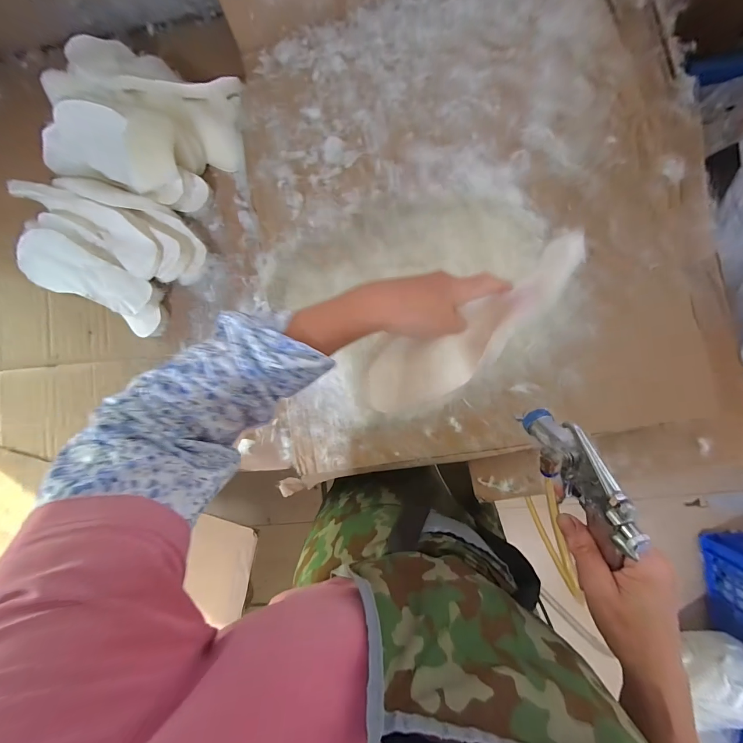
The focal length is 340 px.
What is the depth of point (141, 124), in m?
0.474
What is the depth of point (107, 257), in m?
0.487
